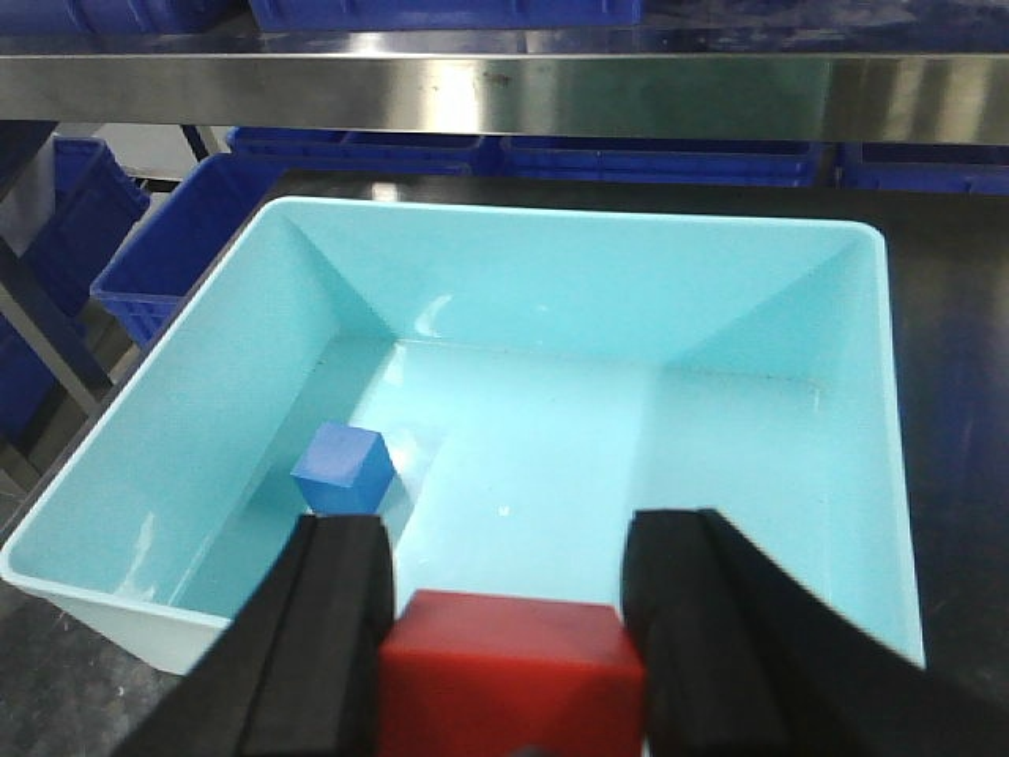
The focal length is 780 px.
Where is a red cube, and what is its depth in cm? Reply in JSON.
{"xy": [513, 664], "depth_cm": 9.2}
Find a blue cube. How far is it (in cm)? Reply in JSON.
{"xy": [344, 470], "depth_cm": 37.9}
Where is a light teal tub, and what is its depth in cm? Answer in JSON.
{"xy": [160, 458], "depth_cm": 36.7}
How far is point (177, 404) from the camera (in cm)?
37.5
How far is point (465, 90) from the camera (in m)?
0.547
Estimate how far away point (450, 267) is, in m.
0.437
